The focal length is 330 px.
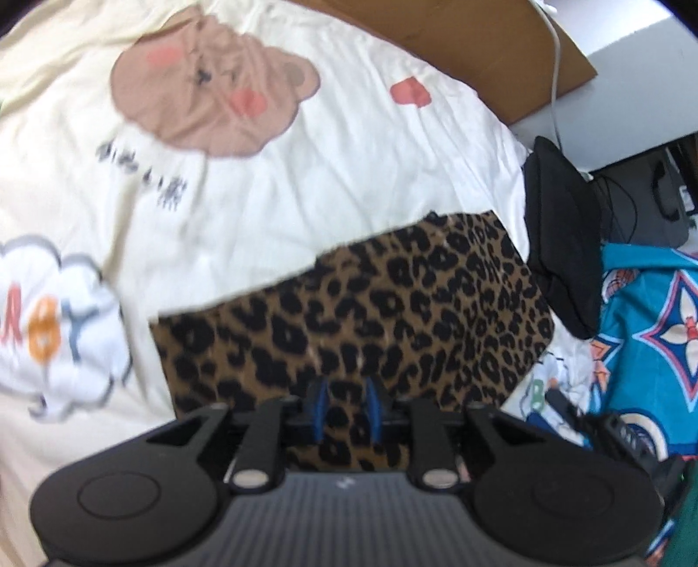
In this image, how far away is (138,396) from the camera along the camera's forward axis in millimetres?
185

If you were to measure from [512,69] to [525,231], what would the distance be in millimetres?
263

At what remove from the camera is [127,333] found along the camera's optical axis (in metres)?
0.185

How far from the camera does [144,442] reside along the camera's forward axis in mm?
67

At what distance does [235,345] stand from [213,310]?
3.0cm

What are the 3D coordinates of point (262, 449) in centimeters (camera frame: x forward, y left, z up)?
(7.3, 2.0, -3.5)

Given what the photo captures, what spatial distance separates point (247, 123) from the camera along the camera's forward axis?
250 mm

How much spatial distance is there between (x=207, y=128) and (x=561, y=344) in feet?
1.811

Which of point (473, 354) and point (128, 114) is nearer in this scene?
point (128, 114)

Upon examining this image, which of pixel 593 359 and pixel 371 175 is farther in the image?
pixel 593 359

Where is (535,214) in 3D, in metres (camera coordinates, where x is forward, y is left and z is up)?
(0.420, -0.295, 0.144)

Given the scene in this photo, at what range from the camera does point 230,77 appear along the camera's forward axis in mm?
243

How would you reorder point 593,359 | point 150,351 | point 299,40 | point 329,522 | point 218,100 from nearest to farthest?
point 329,522 → point 150,351 → point 218,100 → point 299,40 → point 593,359

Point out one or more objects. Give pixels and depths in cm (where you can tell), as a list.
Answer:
- leopard-print garment (384, 314): 26.0 cm
- cream bedsheet (271, 183): 25.6 cm
- blue patterned cloth (650, 331)
- black garment (562, 244): 40.9 cm

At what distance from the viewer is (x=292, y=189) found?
264mm

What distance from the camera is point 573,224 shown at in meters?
0.425

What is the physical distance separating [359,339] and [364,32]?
1.453 ft

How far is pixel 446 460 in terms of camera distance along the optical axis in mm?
66
